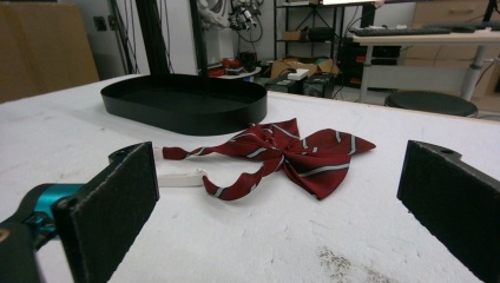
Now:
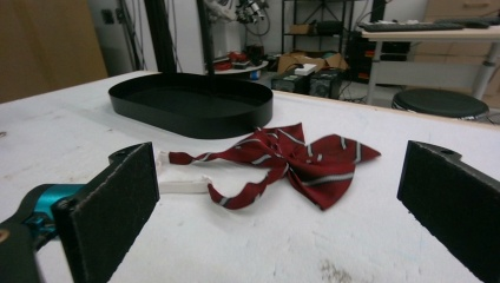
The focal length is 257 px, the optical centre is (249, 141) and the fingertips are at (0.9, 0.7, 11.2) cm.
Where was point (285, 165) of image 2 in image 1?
[281, 157]
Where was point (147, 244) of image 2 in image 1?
[141, 236]
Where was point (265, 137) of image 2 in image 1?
[260, 132]
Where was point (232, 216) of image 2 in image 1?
[228, 207]
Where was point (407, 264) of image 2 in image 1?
[406, 248]
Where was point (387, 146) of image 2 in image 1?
[381, 139]
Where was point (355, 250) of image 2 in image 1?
[353, 236]
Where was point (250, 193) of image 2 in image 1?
[245, 183]
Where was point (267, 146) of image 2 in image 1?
[262, 140]
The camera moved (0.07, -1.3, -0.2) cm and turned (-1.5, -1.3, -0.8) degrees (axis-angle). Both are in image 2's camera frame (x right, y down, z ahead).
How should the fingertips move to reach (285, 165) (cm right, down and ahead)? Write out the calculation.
In image 1: (281, 157)
Lens distortion: small
Without the rotation = (281, 157) rotated by (1.5, 1.3, 0.8) degrees = (287, 151)
Parallax in y = 151 - 165 = -14 px
Pixels from centre = 151 - 141 = 10 px
Depth = (focal length × move down - pixels from centre × move ahead) / parallax = (257 × (-1.3) - 10 × (-0.2)) / (-14) = (-334.1 - (-2)) / (-14) = -332.1 / (-14) = 23.7 cm
Right of the camera = (x - centre x) × depth / focal length = (285 - 249) × 23.7 / 257 = 3.3 cm
Down from the camera = (y - centre y) × depth / focal length = (165 - 141) × 23.7 / 257 = 2.2 cm
From the fingertips = (right, down, depth) - fingertips = (3.3, 2.2, 23.7) - (0.9, 0.7, 11.2) = (2.4, 1.5, 12.5) cm
If I closed now, would that point be between the fingertips? no
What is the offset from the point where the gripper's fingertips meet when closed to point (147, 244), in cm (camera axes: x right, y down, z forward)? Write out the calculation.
In image 1: (141, 236)
Lens distortion: small
Without the rotation = (141, 236) rotated by (1.5, 1.3, 0.8) degrees = (148, 226)
Parallax in y = 226 - 244 = -18 px
Pixels from centre = 226 - 141 = 85 px
Depth = (focal length × move down - pixels from centre × move ahead) / parallax = (257 × (-1.3) - 85 × (-0.2)) / (-18) = (-334.1 - (-17)) / (-18) = -317.1 / (-18) = 17.6 cm
Right of the camera = (x - centre x) × depth / focal length = (147 - 249) × 17.6 / 257 = -7.0 cm
Down from the camera = (y - centre y) × depth / focal length = (244 - 141) × 17.6 / 257 = 7.1 cm
From the fingertips = (right, down, depth) - fingertips = (-7.0, 7.1, 17.6) - (0.9, 0.7, 11.2) = (-7.9, 6.4, 6.4) cm
If I closed now, would that point be between the fingertips? no
